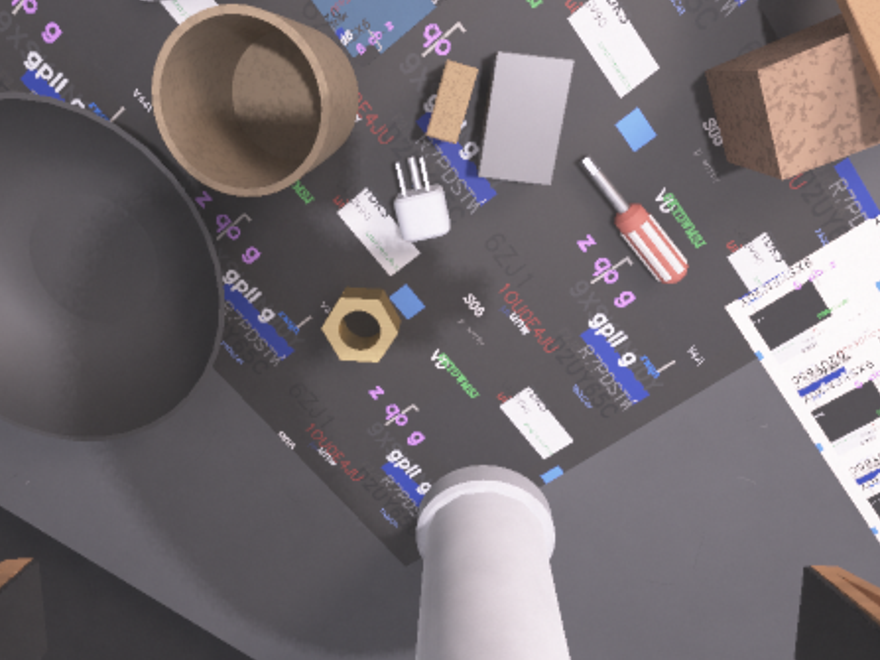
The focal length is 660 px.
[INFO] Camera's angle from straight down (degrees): 21
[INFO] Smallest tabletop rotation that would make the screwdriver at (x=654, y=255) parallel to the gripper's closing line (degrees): 48
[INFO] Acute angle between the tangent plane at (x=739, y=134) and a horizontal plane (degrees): 90
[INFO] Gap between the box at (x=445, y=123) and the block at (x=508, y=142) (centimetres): 0.8
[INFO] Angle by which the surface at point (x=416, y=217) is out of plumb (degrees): 89
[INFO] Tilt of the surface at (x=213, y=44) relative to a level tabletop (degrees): 89
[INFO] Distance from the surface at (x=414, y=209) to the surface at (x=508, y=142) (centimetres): 5.8
